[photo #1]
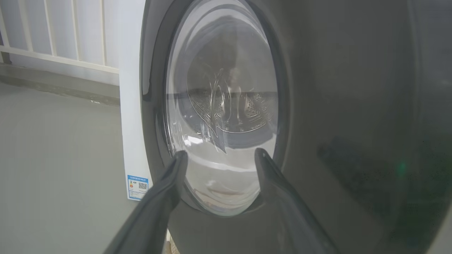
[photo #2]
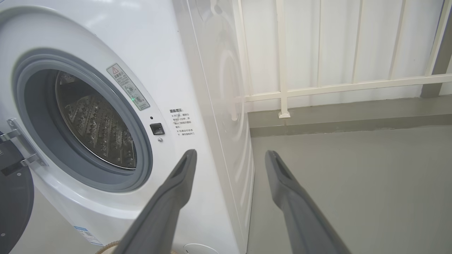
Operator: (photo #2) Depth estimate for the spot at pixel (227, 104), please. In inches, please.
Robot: approx. 15.6 inches
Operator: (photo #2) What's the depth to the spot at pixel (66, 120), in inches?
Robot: approx. 18.9 inches
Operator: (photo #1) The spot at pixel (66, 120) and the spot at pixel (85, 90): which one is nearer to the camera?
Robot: the spot at pixel (66, 120)
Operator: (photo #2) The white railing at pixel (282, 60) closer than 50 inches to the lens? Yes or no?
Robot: yes
